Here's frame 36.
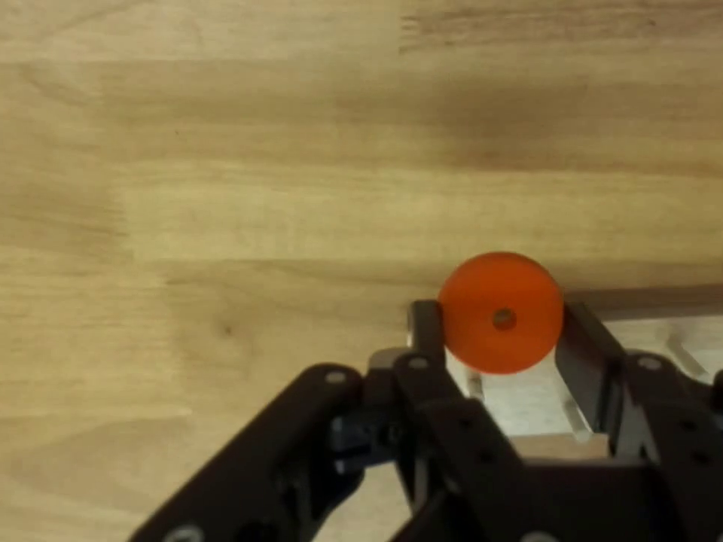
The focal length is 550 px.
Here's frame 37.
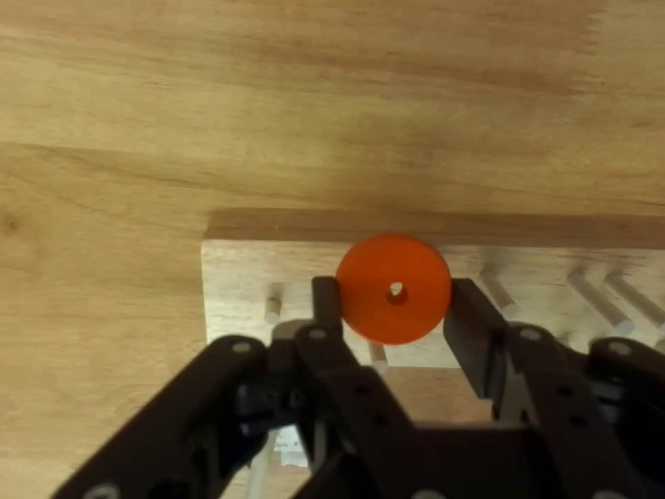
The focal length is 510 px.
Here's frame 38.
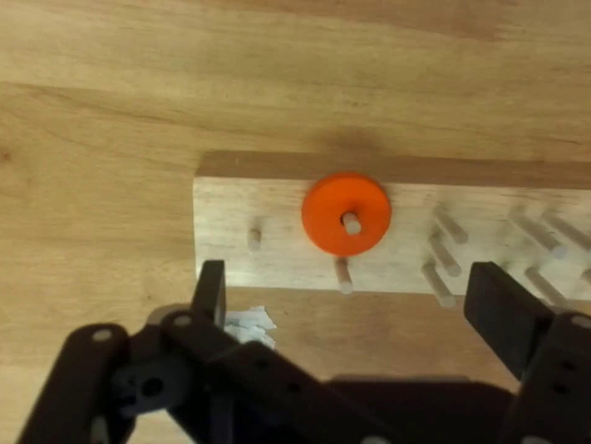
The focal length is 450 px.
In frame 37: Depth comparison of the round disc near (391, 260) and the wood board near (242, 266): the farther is the wood board.
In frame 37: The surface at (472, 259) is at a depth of 19.4 centimetres.
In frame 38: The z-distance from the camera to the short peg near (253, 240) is 20.0 centimetres.
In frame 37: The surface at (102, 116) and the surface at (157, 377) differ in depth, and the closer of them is the surface at (102, 116).
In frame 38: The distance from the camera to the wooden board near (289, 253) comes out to 20.9 centimetres.
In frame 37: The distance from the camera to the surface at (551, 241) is 19.6 centimetres.
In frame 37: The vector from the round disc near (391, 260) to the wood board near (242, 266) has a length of 6.0 centimetres.
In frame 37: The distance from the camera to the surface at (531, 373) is 10.5 centimetres.
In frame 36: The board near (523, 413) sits 24.6 centimetres from the camera.
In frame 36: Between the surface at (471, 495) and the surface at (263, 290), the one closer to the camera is the surface at (471, 495).
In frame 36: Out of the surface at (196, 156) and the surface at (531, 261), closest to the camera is the surface at (531, 261).
